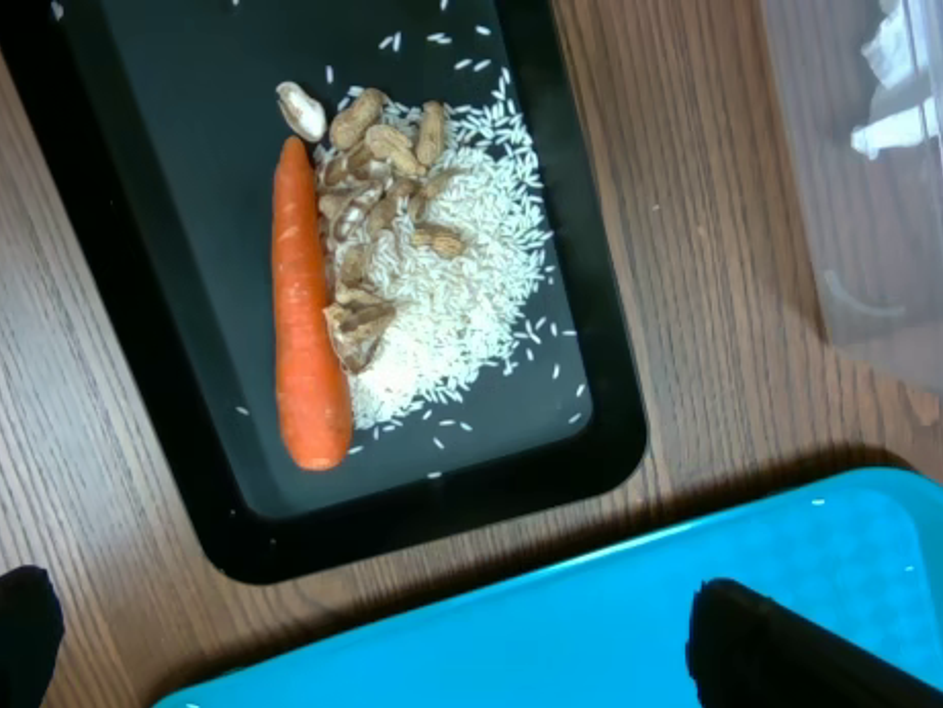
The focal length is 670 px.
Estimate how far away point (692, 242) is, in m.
0.28
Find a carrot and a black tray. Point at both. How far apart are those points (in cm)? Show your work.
Carrot: pixel (307, 371), depth ≈ 26.7 cm
Black tray: pixel (144, 74), depth ≈ 26.8 cm
Offset in the image plane ≈ 13.8 cm
Depth offset = 26.8 − 26.7 = 0.1 cm
Total distance = √(offset in the image plane² + depth offset²) = √(13.8² + 0.1²) = 13.8 cm
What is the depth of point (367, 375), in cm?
28.5
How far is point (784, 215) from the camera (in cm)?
28.0
